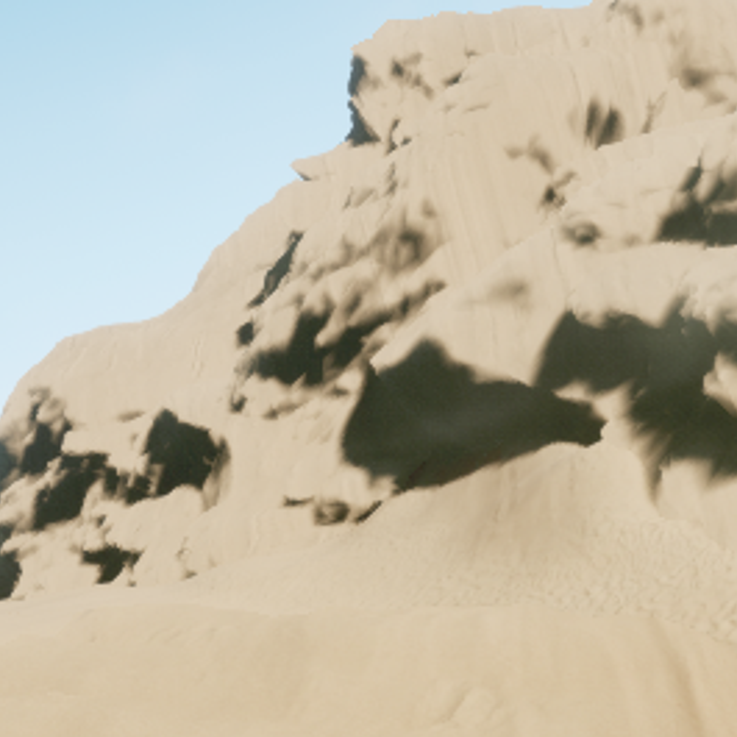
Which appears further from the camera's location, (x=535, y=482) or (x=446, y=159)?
(x=446, y=159)

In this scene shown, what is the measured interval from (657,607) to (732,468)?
5.42 metres

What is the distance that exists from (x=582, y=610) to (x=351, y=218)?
3023 cm

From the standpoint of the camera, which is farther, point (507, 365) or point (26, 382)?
point (26, 382)

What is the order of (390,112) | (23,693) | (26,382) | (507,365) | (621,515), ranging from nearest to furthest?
1. (23,693)
2. (621,515)
3. (507,365)
4. (390,112)
5. (26,382)

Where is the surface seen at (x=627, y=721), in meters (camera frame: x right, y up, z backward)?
(2.10, -2.84, -6.68)

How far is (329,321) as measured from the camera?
4631 centimetres

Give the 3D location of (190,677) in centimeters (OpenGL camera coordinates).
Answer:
(-160, -277, -772)

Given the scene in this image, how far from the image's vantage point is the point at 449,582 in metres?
25.5

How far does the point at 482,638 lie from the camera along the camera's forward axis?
319 inches

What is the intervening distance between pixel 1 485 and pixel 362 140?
1388 inches

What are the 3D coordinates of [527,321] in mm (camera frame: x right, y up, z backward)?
(6222, 1626, -35301)

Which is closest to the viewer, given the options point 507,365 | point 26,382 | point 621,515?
point 621,515

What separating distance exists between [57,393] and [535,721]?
194 ft

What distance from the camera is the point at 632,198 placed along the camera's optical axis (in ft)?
114

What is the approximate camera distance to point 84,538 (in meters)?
57.0

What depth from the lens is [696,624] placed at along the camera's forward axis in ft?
55.9

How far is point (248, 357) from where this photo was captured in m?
49.7

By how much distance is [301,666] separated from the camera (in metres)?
7.84

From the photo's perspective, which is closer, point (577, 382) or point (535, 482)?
point (535, 482)

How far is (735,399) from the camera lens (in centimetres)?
2297

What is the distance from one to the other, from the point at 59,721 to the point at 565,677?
4337 mm

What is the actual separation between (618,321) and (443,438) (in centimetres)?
1317
